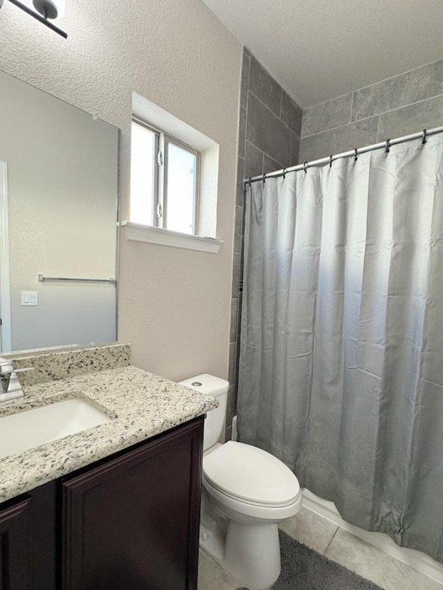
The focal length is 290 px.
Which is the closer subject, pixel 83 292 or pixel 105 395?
pixel 105 395

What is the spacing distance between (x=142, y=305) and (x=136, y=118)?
0.90 metres

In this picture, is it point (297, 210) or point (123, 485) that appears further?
point (297, 210)

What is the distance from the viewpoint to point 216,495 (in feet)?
3.80

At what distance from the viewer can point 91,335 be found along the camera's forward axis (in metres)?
1.13

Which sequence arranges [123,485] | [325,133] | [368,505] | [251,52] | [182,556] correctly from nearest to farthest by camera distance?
[123,485] → [182,556] → [368,505] → [251,52] → [325,133]

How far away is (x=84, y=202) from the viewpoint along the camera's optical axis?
112 cm

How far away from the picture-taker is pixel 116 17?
119 centimetres

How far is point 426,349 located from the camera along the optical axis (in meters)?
1.26

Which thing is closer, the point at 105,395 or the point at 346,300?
the point at 105,395

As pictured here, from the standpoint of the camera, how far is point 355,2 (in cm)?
145

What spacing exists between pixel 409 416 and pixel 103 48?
6.43ft

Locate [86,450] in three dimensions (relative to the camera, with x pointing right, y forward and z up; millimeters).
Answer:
(-289, 605, -336)

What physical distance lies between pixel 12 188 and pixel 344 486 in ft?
6.30

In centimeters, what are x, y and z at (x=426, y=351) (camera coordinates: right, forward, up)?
(90, 126, -25)

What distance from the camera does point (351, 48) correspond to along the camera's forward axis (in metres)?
1.71

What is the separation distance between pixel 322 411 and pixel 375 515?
525 millimetres

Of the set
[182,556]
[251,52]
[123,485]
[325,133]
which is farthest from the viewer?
[325,133]

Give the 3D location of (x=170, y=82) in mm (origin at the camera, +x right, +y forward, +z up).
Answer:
(-231, 1390, 951)

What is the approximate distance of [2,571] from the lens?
522 millimetres

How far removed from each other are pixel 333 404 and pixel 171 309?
3.28ft

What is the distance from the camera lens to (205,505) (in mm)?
1402

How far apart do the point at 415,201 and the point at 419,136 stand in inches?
10.2
